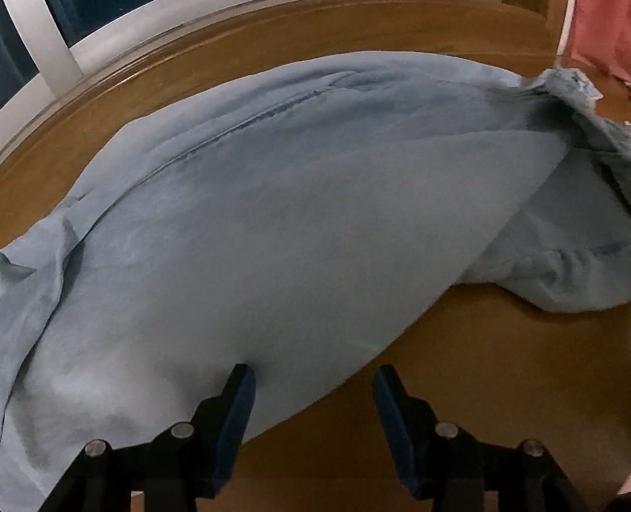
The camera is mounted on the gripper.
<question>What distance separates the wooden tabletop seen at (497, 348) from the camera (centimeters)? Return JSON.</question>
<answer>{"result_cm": 11.4}</answer>
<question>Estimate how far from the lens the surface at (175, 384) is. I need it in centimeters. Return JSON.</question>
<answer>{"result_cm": 11.7}</answer>
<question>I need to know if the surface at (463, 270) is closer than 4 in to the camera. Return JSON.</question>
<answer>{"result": false}</answer>
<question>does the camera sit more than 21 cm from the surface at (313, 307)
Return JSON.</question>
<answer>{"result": false}</answer>
